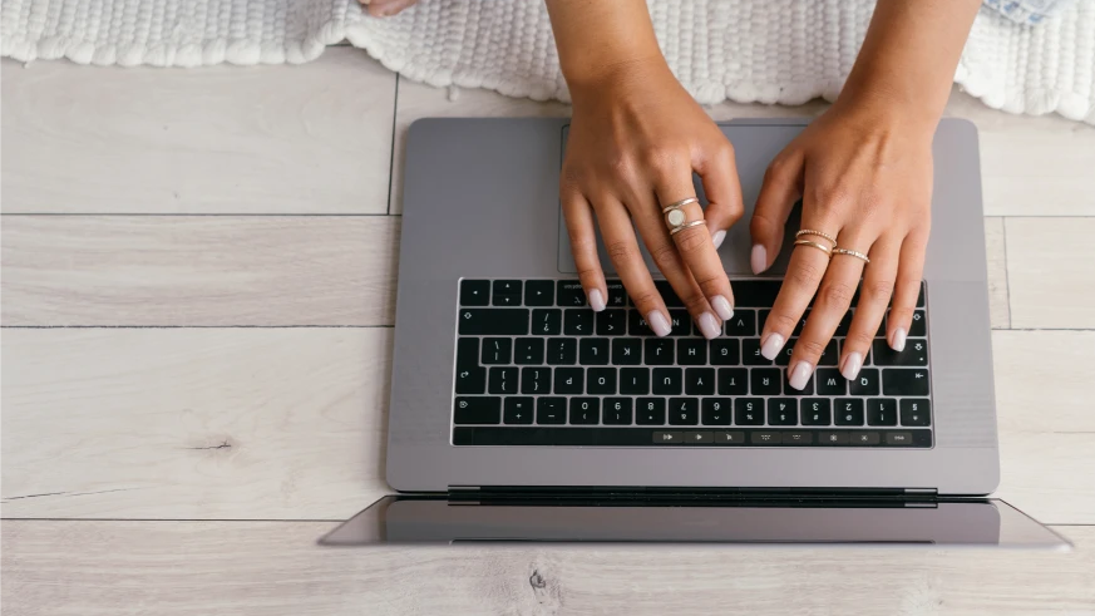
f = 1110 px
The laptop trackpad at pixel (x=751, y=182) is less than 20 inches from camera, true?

No.

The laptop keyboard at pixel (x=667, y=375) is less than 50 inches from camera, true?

Yes.

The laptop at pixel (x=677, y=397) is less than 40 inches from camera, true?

Yes.

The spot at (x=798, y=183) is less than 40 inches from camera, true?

Yes.

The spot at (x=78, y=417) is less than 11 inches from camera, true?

No.

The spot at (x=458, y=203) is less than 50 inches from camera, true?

Yes.

